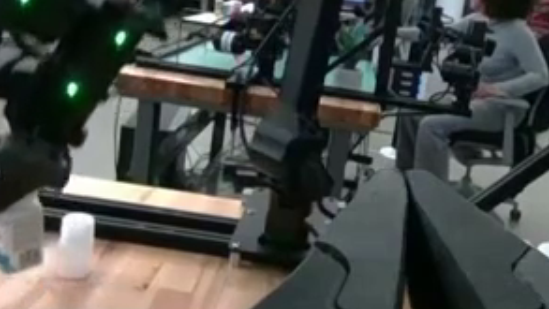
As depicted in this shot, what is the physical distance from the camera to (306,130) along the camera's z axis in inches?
27.78

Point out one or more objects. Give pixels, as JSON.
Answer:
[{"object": "person", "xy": [495, 55]}]

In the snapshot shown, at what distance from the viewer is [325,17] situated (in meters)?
0.646

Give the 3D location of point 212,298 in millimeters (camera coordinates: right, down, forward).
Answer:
(-63, 152, 679)

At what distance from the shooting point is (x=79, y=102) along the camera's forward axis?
523 mm

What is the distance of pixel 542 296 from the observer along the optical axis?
61 mm

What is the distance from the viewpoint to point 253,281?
2.348ft

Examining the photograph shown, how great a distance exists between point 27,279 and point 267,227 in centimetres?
26.4

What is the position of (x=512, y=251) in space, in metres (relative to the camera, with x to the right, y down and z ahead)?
(0.029, 0.012, 0.071)

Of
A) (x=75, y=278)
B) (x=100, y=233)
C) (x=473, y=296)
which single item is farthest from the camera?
(x=100, y=233)

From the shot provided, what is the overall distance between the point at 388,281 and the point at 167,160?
2.007m

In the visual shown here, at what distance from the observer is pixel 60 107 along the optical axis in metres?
0.520

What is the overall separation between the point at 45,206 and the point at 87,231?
0.483ft

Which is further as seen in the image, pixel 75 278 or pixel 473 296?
pixel 75 278

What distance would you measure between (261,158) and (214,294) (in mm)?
162

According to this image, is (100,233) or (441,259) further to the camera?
(100,233)

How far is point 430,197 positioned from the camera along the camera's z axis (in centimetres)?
9.1

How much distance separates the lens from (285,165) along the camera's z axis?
0.717m
